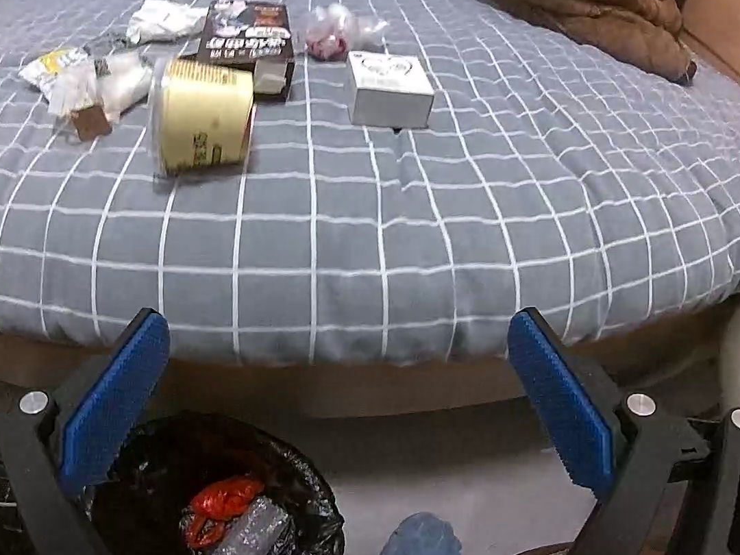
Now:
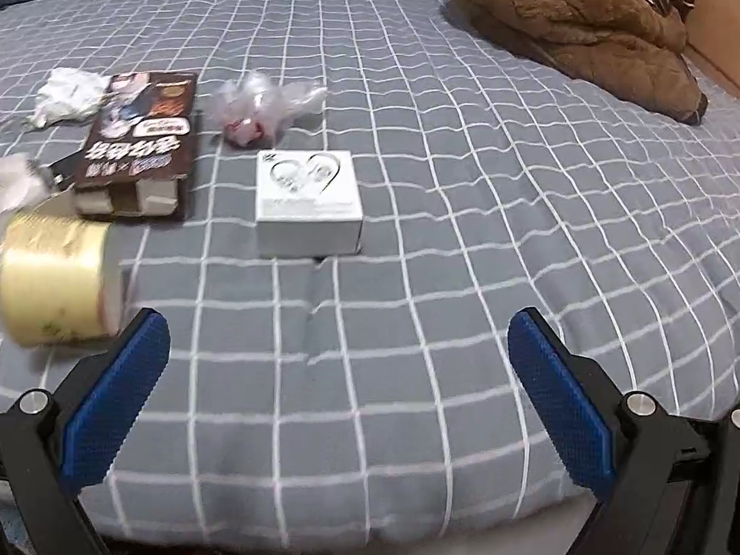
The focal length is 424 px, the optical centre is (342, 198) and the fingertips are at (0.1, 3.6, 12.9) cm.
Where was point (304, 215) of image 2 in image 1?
[392, 88]
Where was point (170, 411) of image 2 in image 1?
[296, 214]
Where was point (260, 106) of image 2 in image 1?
[343, 26]
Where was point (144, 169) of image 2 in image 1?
[261, 55]
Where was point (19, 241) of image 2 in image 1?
[184, 69]
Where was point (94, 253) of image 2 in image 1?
[246, 87]
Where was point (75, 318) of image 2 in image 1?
[225, 132]
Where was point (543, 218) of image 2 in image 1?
[560, 122]
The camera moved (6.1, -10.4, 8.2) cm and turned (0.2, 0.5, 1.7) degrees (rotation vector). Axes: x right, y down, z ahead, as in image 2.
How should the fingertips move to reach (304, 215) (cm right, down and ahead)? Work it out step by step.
Match in image 1: (392, 88)
Lens distortion: small
Without the rotation = (392, 88) rotated by (-0.2, -0.5, -1.7) degrees = (385, 88)
Shift in y = 88 - 215 = -127 px
Pixels from centre = 88 - 198 = -110 px
Depth = (focal length * move down - pixels from centre * move ahead) / shift = (424 * (-10.4) - (-110) * 8.2) / (-127) = (-4409.6 - (-902)) / (-127) = -3507.6 / (-127) = 27.6 cm
Right of the camera = (x - centre x) * depth / focal length = (304 - 342) * 27.6 / 424 = -2.5 cm
Down from the camera = (y - centre y) * depth / focal length = (215 - 198) * 27.6 / 424 = 1.1 cm
From the fingertips = (right, down, depth) - fingertips = (-2.5, 1.1, 27.6) - (0.1, 3.6, 12.9) = (-2.6, -2.5, 14.7) cm
Between the fingers? no
